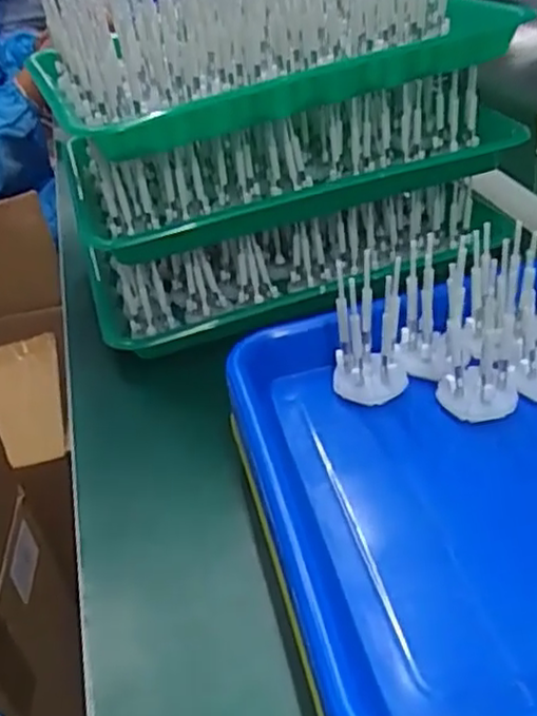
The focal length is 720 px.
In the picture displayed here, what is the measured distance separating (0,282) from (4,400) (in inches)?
12.67

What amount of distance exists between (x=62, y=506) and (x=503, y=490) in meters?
0.56

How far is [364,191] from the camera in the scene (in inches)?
20.05

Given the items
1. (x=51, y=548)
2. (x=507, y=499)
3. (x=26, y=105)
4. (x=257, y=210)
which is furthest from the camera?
(x=26, y=105)

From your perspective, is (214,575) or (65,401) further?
(65,401)

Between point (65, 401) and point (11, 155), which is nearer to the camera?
point (65, 401)

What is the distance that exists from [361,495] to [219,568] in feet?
0.31

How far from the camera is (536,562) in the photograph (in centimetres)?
31.5

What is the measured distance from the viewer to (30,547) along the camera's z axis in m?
0.72

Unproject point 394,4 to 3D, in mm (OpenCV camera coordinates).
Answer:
(94, -264, 535)

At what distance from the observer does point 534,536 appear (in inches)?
12.64

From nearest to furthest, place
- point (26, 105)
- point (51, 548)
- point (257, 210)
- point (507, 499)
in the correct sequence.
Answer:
point (507, 499)
point (257, 210)
point (51, 548)
point (26, 105)

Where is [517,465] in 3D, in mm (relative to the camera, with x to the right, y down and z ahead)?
(119, 51, 344)

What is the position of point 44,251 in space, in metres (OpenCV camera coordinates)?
(-0.311, -0.148, 1.004)

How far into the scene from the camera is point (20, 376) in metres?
0.85

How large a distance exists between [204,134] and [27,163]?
71.2cm

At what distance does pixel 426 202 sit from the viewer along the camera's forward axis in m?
0.56

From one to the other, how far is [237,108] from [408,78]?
0.13 metres

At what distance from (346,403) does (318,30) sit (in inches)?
11.56

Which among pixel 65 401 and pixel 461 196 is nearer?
pixel 461 196

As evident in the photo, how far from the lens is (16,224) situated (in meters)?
0.99

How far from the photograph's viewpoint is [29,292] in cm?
106.8

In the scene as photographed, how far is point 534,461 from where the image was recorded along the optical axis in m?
0.34
